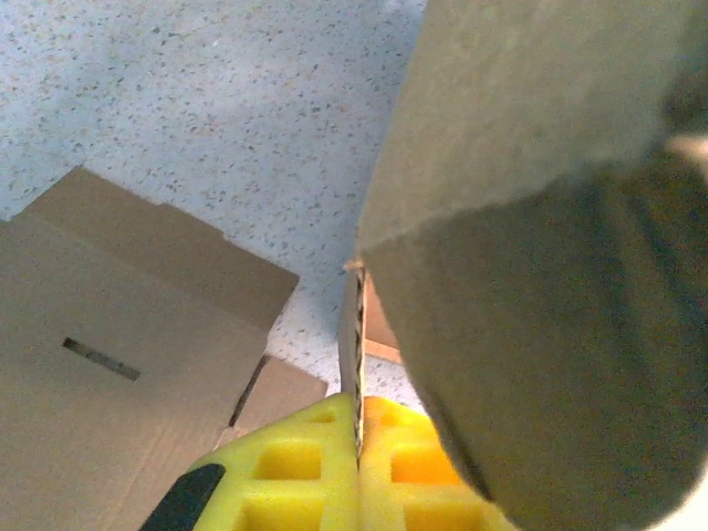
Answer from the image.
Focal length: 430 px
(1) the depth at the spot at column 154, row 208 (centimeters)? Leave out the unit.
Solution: 23.4
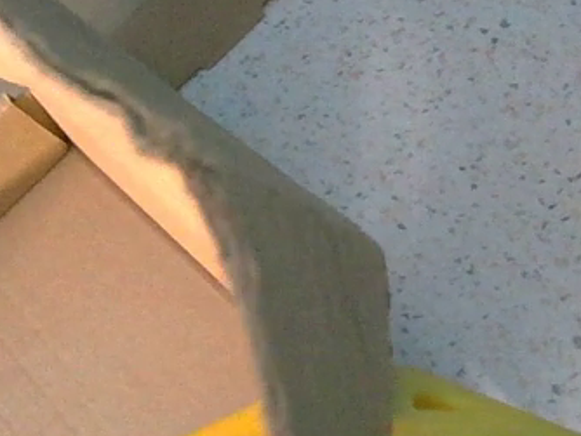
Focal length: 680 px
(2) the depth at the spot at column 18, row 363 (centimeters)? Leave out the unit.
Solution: 27.4
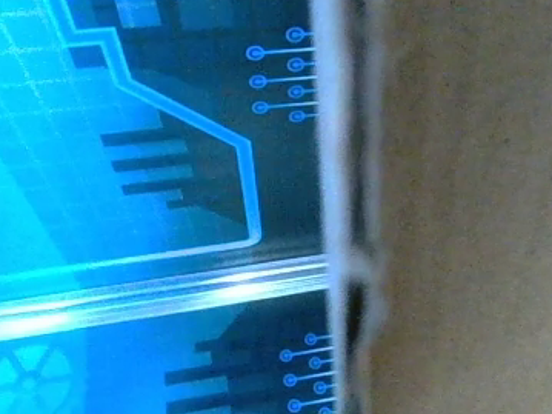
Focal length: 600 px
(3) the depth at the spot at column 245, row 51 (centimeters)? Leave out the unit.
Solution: 58.9
